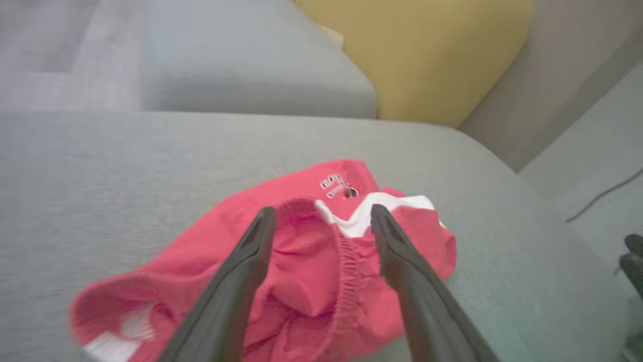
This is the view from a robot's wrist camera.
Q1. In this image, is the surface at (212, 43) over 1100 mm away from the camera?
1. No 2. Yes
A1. 1

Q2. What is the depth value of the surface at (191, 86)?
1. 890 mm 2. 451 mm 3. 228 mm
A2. 2

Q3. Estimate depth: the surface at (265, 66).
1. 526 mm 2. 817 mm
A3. 1

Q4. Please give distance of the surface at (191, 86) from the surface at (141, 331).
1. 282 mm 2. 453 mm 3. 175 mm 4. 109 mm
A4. 2

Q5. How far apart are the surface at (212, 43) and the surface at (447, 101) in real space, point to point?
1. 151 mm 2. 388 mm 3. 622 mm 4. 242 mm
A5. 3

